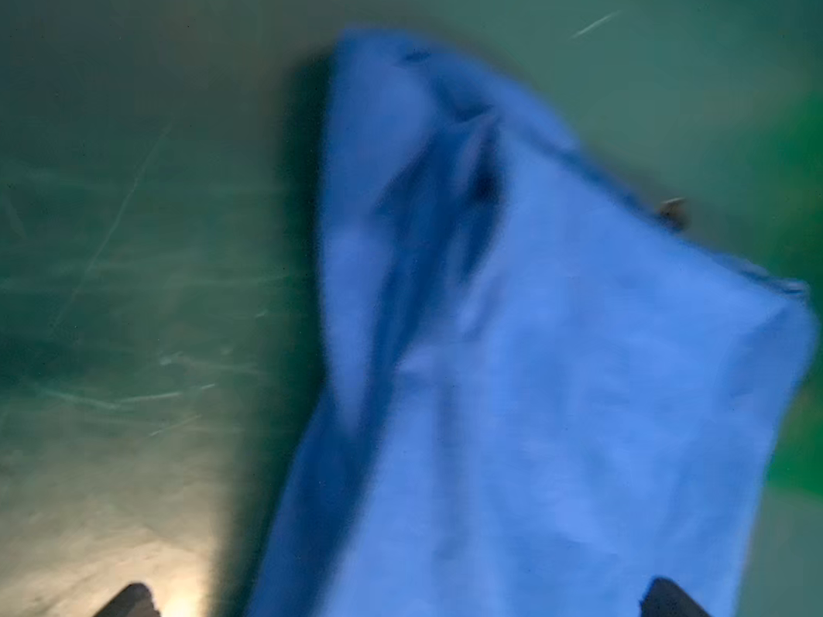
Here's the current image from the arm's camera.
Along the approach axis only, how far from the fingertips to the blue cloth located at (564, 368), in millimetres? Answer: 72mm
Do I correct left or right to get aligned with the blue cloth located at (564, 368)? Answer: right
